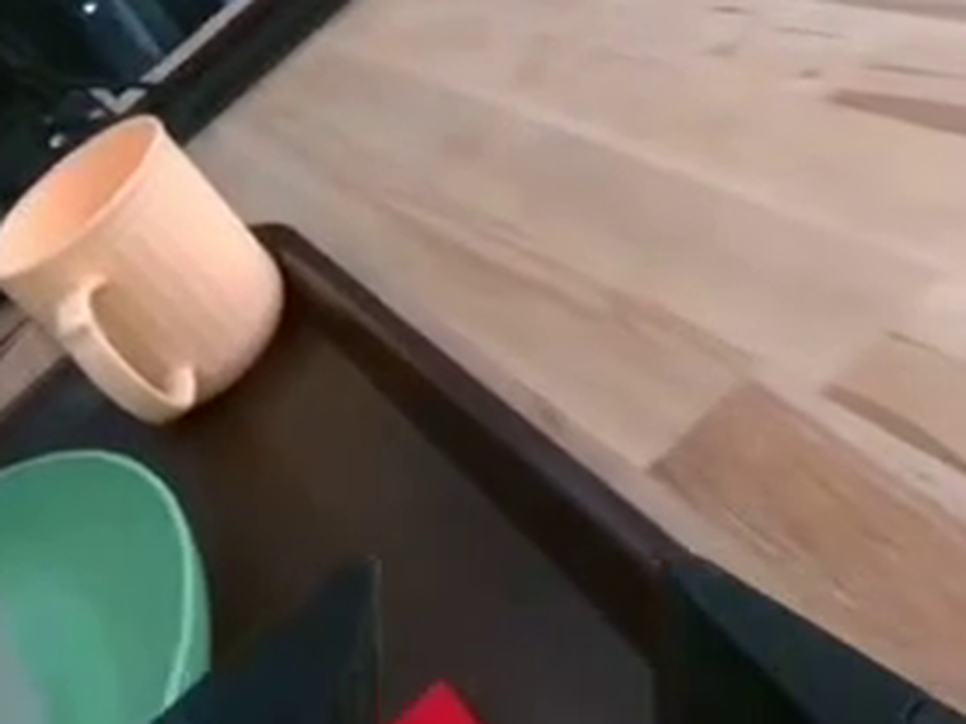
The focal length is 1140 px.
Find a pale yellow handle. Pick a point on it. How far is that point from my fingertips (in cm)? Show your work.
Where the fingertips would meet: at (513, 600), depth ≈ 10.9 cm
Pale yellow handle: at (152, 403), depth ≈ 40.3 cm
Forward = object depth - fingertip depth = 40.3 - 10.9 = 29.4 cm
Right of the fingertips ≈ -10.0 cm
Down from the fingertips ≈ -2.0 cm
Total distance = √(forward² + right² + down²) = √(29.4² + (-10.0)² + (-2.0)²) = 31.1 cm
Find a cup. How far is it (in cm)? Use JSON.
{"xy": [127, 260], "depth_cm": 40.1}
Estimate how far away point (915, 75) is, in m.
0.35
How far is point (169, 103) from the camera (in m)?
0.70
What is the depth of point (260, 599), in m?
0.35
